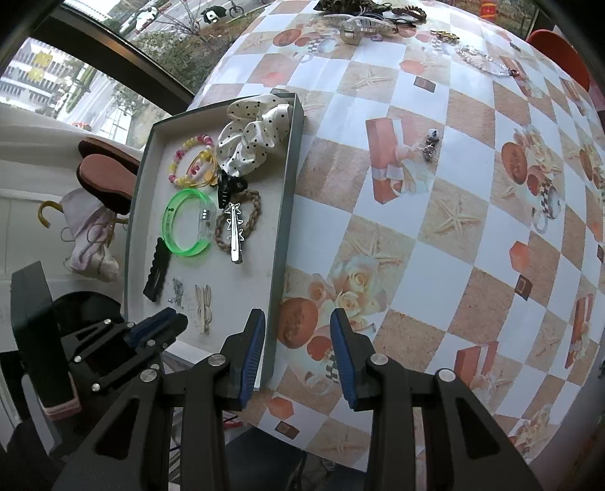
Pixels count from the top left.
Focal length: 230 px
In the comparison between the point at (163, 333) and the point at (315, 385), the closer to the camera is the point at (163, 333).
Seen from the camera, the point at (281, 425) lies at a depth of 217 mm.
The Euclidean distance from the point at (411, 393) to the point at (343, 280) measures 145 mm.
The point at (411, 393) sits 64 mm from the camera.
